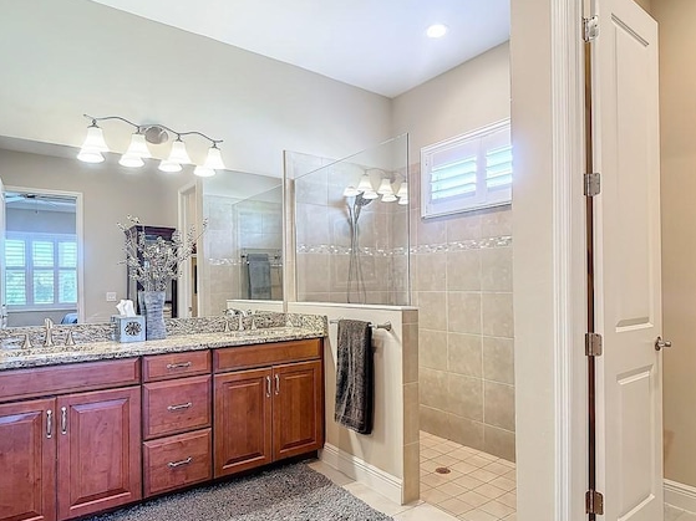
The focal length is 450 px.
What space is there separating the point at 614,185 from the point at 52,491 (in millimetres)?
2738

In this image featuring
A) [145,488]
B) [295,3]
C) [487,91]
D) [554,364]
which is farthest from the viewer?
[487,91]

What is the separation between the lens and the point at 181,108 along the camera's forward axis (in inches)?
119

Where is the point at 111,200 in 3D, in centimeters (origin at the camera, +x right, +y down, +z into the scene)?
(-145, -36, 276)

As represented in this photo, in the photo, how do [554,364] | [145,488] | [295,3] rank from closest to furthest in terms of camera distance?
[554,364] → [145,488] → [295,3]

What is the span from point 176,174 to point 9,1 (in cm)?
121

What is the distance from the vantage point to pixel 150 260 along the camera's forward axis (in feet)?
9.16

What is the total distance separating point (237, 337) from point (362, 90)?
246cm

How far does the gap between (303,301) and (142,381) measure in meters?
1.31

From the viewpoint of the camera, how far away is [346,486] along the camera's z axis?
2.55m

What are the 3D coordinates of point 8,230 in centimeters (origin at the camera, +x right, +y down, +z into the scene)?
(-185, -16, 245)

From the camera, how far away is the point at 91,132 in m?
2.67

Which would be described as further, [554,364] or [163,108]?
[163,108]

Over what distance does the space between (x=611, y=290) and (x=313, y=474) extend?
1.95 meters

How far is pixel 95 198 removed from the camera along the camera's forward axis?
271 cm

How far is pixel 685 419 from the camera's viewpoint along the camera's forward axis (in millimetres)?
2311

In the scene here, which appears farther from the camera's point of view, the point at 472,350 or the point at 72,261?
the point at 472,350

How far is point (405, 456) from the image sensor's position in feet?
7.79

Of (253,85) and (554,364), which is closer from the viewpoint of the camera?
(554,364)

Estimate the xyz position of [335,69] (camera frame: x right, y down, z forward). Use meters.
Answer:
(-0.10, -1.52, 3.63)

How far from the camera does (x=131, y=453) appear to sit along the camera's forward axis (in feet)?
7.25

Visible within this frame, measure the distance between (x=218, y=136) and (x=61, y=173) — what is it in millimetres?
1009

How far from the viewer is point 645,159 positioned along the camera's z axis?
1.98 m
